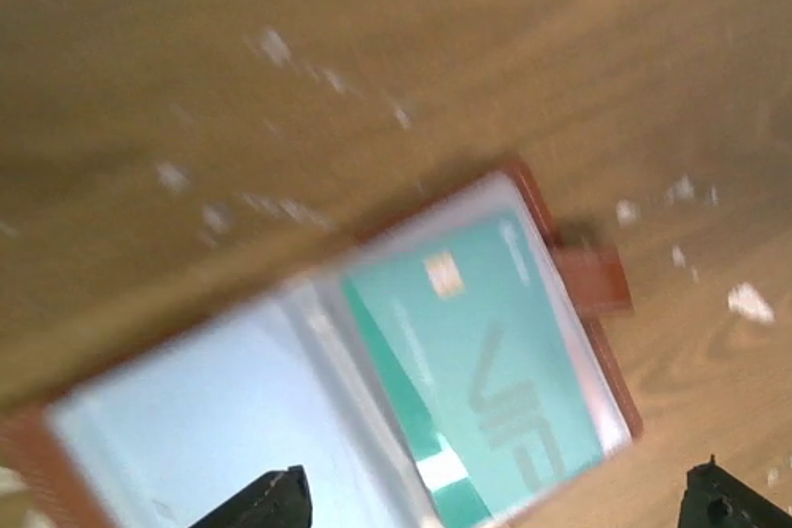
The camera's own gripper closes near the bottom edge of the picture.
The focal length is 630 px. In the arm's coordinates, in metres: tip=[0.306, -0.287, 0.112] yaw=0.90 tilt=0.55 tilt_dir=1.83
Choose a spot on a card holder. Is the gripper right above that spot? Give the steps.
Card holder: at (438, 381)
Going straight down, the gripper lands at: (388, 404)
Gap right in the image: about 0.014 m
Gap up in the image: about 0.006 m
Image right, in the arm's axes = (cos(yaw), sin(yaw)) = (cos(0.90), sin(0.90)) = (0.622, 0.783)
Image up, in the arm's axes = (-sin(yaw), cos(yaw)) = (-0.783, 0.622)
Move = gap right * image right + gap up * image up = 0.014 * (0.622, 0.783) + 0.006 * (-0.783, 0.622) = (0.004, 0.015) m
Goal = tip + move = (0.306, -0.287) + (0.004, 0.015) = (0.310, -0.272) m
Distance to move = sqrt(0.004^2 + 0.015^2) = 0.016 m
Lined up (within 0.02 m)? 0.016 < 0.02, so yes
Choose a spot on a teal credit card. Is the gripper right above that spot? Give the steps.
Teal credit card: at (456, 321)
Going straight down, the gripper lands at: (388, 404)
Gap right in the image: about 0.019 m
Gap up in the image: about 0.023 m
Image right, in the arm's axes = (cos(yaw), sin(yaw)) = (cos(0.90), sin(0.90)) = (0.622, 0.783)
Image up, in the arm's axes = (-sin(yaw), cos(yaw)) = (-0.783, 0.622)
Move = gap right * image right + gap up * image up = 0.019 * (0.622, 0.783) + 0.023 * (-0.783, 0.622) = (-0.006, 0.029) m
Goal = tip + move = (0.306, -0.287) + (-0.006, 0.029) = (0.300, -0.258) m
Distance to move = sqrt((-0.006)^2 + 0.029^2) = 0.030 m
Lined up (within 0.02 m)? 0.030 >= 0.02, so no
